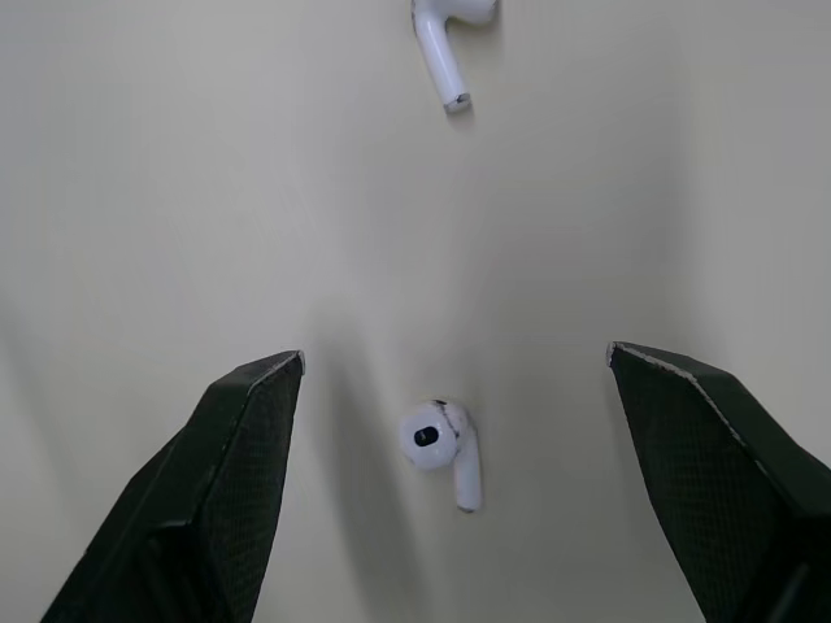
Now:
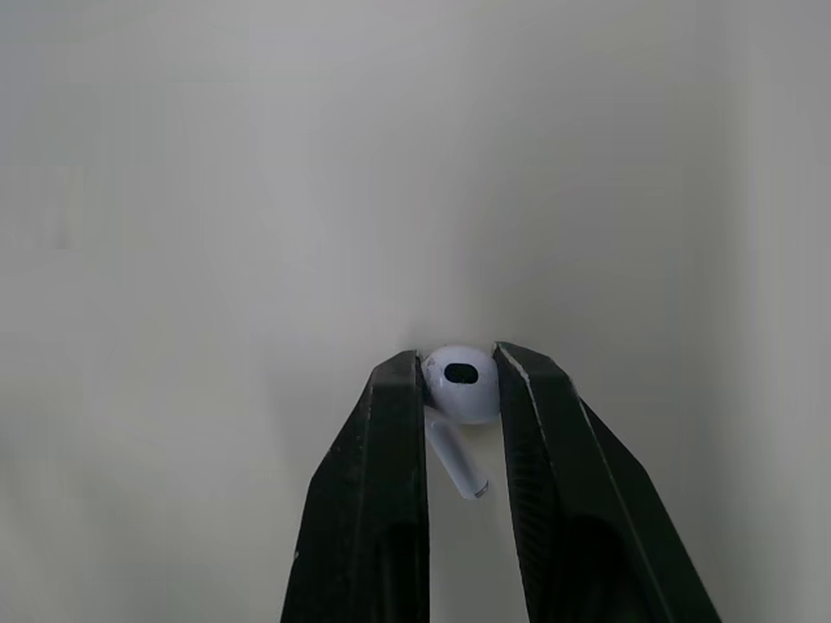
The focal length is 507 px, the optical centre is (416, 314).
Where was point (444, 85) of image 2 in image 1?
out of view
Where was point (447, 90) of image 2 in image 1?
out of view
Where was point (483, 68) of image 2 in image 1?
out of view
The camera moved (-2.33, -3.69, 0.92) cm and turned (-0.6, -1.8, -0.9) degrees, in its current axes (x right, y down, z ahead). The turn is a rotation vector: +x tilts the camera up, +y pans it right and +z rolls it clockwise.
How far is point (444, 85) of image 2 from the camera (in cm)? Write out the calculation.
Match in image 1: out of view, so can't triangulate
Depth by eye ≈ 9.4 cm
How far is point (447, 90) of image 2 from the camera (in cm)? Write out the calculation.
Match in image 1: out of view, so can't triangulate
Depth by eye ≈ 9.4 cm
